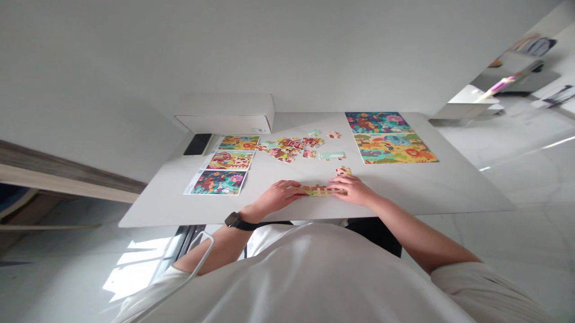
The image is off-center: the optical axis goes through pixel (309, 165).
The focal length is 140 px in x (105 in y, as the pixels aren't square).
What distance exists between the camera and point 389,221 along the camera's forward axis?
37.2 centimetres

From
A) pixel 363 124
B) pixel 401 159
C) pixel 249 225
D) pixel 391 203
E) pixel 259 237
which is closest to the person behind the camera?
pixel 249 225

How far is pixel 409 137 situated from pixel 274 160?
0.656m

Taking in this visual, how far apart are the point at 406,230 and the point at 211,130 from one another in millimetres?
867

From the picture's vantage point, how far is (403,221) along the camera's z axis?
1.155 ft

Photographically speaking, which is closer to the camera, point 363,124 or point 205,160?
point 205,160

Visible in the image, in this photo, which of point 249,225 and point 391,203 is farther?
point 391,203

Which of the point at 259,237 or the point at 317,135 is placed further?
the point at 317,135

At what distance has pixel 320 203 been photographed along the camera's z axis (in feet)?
1.422

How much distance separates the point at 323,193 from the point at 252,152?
36.8 centimetres

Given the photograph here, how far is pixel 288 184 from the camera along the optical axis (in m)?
0.443

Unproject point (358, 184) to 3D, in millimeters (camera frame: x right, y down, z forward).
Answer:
(149, 76, 429)

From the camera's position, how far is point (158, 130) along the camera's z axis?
0.714m

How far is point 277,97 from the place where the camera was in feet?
2.257

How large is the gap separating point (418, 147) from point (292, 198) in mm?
635

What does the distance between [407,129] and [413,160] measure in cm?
26.2

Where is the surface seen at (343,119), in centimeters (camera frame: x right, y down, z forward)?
(18.6, -32.7, 75.9)

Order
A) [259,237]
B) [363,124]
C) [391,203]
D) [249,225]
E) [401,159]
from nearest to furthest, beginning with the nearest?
[249,225] → [391,203] → [259,237] → [401,159] → [363,124]

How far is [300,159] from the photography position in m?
0.575

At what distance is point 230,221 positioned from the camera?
33.8 cm

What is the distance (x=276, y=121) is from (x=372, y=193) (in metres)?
0.621

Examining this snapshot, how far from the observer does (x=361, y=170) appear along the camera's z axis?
553 mm

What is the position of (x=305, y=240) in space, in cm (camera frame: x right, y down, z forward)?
(-0.8, 24.6, 35.2)
